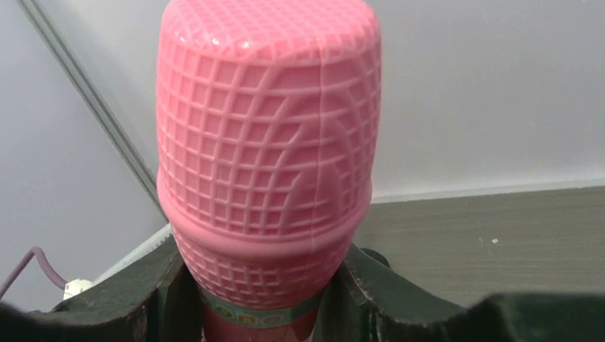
**Question:** How far does the camera sit from the point at (442, 61)? Use mm.
**Answer:** 628 millimeters

**Question:** Out of the point at (468, 126) and the point at (359, 77), which one is the farther away?
**Answer:** the point at (468, 126)

**Question:** Guess how far the point at (173, 106) is from the lens. Use mm.
**Answer:** 66 millimeters

